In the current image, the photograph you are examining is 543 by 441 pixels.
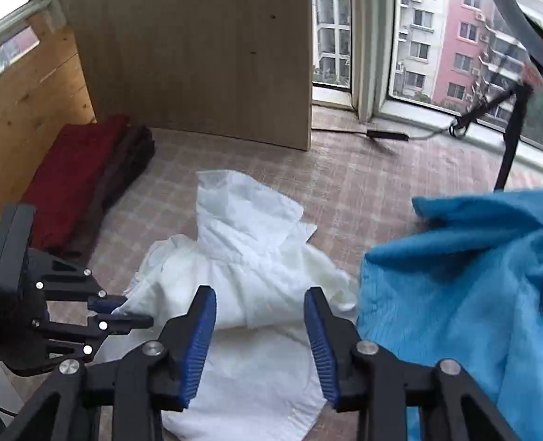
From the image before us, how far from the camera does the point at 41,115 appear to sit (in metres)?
0.47

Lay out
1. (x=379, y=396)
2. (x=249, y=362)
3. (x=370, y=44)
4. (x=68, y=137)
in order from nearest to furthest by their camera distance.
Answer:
(x=379, y=396) < (x=249, y=362) < (x=370, y=44) < (x=68, y=137)

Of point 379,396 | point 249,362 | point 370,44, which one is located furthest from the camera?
point 370,44

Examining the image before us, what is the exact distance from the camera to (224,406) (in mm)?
240

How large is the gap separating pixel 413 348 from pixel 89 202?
1.489ft

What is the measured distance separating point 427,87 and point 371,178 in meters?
0.19

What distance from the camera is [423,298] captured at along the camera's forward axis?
0.28 metres

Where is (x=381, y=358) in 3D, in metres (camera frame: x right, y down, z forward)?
(0.031, 0.038, 0.070)

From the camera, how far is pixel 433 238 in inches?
11.04

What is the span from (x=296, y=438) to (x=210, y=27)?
19.88 inches

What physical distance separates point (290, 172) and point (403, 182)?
6.88 inches

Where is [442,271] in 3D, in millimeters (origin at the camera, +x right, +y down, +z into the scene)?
(194, 58, 280)

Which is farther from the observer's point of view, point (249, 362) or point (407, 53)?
point (407, 53)

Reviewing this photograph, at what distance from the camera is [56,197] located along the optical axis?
36.7cm

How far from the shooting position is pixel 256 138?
1.403 feet

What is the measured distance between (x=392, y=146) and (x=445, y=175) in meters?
0.10

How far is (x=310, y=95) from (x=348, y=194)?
14.6 cm

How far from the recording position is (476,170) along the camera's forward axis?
1.302 ft

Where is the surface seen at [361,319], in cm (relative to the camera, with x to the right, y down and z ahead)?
(9.7, 10.6, 28.5)

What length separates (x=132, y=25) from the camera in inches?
14.12

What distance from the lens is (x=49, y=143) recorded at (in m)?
0.51

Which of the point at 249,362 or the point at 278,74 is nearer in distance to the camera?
the point at 249,362
